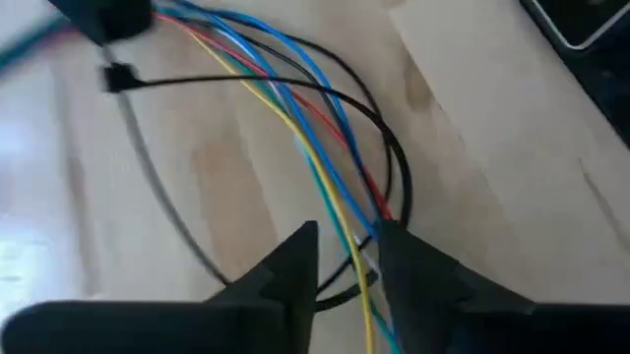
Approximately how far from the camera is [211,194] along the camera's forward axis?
150 millimetres

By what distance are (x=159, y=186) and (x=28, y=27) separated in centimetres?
15.1

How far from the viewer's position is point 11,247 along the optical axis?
16.6 cm

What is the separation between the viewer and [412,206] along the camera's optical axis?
0.431ft

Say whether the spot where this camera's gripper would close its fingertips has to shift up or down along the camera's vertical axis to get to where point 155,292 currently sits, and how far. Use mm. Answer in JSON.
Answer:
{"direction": "down", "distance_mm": 33}

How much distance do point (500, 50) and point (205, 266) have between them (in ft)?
0.533

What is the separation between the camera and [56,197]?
16.7 centimetres

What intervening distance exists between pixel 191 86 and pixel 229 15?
0.043 m

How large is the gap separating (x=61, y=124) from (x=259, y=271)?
178 mm

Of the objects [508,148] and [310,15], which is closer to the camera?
[508,148]

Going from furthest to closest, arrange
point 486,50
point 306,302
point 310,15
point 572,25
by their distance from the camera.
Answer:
point 310,15
point 486,50
point 572,25
point 306,302

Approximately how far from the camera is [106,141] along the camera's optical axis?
169 millimetres

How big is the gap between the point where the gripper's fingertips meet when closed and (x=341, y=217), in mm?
21

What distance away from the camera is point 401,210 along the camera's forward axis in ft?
0.433

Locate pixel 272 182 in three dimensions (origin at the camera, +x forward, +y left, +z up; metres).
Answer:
(0.146, 0.021, -0.001)

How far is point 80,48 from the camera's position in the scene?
0.614 feet

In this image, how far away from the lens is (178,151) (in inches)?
6.25

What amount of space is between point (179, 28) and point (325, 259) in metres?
0.148

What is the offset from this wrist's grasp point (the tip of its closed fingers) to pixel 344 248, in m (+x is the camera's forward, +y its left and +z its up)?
(0.024, -0.001, -0.010)

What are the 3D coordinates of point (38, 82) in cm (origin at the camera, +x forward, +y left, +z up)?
(18.8, 16.6, 5.8)

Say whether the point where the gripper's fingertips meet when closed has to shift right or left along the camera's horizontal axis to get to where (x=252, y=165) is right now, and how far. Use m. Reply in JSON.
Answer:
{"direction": "left", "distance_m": 0.041}

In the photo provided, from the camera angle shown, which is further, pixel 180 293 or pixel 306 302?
pixel 180 293

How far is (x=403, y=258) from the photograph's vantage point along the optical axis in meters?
0.080

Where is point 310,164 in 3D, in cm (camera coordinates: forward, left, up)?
(14.4, 0.3, 0.7)

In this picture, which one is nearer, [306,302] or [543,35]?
[306,302]

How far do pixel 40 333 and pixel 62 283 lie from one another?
15.6cm

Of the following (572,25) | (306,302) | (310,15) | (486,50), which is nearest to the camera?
(306,302)
